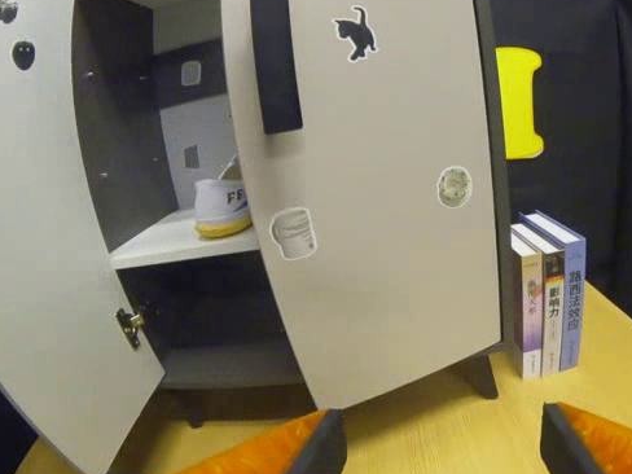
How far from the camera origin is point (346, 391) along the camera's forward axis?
16.73 inches

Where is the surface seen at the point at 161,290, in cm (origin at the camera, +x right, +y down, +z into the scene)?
(-25.6, 9.6, 63.1)

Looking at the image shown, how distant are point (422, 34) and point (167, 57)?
1.723 ft

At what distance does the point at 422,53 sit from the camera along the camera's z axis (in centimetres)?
35.2

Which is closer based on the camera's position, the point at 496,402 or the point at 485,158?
the point at 485,158

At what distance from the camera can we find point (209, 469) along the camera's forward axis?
0.103m

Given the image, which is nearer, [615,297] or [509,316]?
[509,316]

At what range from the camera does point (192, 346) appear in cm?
61.9

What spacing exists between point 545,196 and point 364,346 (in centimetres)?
69.6

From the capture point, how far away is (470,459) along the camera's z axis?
0.429 metres

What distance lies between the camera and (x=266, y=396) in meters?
0.652

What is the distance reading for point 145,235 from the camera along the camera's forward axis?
1.930ft

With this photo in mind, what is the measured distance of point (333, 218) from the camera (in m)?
0.368

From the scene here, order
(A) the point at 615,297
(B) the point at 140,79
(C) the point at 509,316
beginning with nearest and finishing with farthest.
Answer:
(C) the point at 509,316
(B) the point at 140,79
(A) the point at 615,297

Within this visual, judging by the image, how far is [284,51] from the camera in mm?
288

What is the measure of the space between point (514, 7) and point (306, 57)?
2.358ft

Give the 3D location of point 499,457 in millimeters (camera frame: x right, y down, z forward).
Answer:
(209, 324, 415)

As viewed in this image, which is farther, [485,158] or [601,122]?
[601,122]

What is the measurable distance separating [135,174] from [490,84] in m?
0.534

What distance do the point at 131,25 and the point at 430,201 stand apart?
610mm

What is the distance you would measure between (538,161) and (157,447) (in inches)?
39.62

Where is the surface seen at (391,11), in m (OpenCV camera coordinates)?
(0.057, -0.241, 0.330)

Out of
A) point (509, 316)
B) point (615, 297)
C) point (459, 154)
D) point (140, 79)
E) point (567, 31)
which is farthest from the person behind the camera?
point (615, 297)
